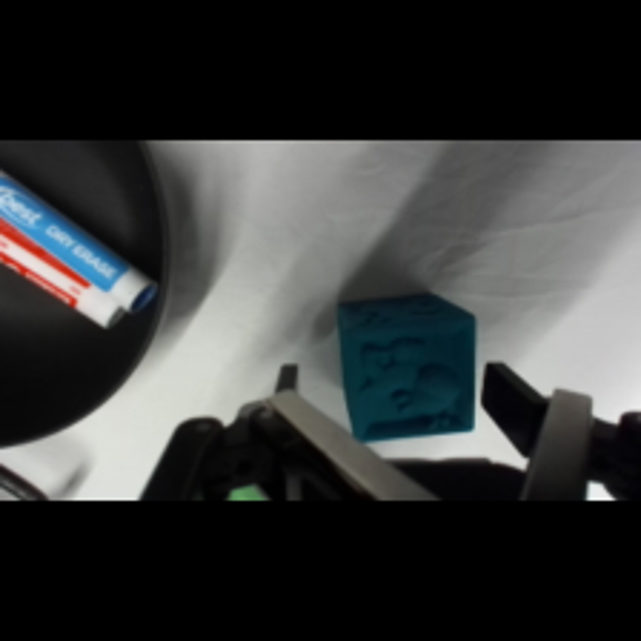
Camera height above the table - 19 cm
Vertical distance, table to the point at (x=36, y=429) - 6 cm
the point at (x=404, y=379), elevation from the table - 5 cm
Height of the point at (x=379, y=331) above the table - 5 cm
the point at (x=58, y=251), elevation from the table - 3 cm
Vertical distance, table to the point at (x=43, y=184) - 0 cm
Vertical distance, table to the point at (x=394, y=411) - 5 cm
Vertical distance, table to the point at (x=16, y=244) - 2 cm
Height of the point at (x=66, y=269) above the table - 2 cm
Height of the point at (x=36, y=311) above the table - 0 cm
